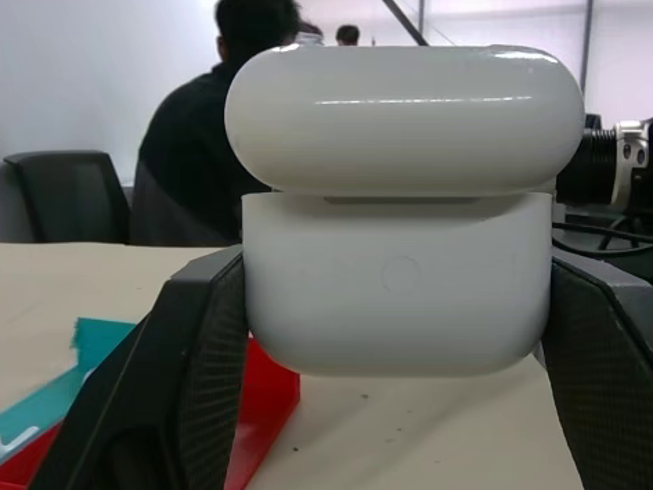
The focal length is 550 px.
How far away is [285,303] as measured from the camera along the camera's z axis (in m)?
0.088

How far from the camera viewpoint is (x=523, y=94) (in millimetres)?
75

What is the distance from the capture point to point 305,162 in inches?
3.12

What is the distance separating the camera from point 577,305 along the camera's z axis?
0.081 m

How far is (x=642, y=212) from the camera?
368 mm

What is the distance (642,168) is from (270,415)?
0.295 metres

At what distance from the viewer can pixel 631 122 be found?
1.218ft

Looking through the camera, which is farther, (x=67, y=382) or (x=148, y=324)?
(x=67, y=382)

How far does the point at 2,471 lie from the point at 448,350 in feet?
0.727

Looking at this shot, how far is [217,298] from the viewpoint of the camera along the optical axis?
79 mm

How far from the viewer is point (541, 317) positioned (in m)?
0.086

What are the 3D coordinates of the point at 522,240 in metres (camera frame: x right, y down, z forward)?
(0.030, -0.001, 0.083)

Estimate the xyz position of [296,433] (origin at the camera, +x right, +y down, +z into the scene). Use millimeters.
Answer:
(-18, 113, 330)

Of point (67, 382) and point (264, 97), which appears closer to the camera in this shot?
point (264, 97)

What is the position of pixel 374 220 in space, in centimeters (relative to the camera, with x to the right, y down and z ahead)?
(0.8, -0.4, 8.6)

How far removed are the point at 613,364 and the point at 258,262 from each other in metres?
0.054

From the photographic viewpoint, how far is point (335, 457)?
0.309 m

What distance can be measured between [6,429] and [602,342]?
0.349 meters

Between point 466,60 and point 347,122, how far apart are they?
0.067ft

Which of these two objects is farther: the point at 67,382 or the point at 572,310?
the point at 67,382

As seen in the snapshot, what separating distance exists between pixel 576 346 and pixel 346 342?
3.5 cm
